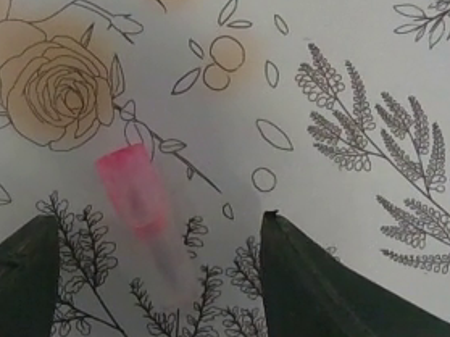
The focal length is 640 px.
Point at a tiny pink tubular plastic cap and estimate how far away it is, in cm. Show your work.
Position in the image: (129, 179)
Edge pixels: (117, 152), (157, 236)
Size in pixels = sqrt((157 - 117)^2 + (236 - 152)^2) = 93 px
True size: about 2.3 cm
Distance from the camera = focal length * true size / size in pixels = 640 * 2.3 / 93 = 15.8 cm
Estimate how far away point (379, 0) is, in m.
0.156
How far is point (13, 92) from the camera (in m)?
0.150
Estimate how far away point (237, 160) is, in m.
0.156
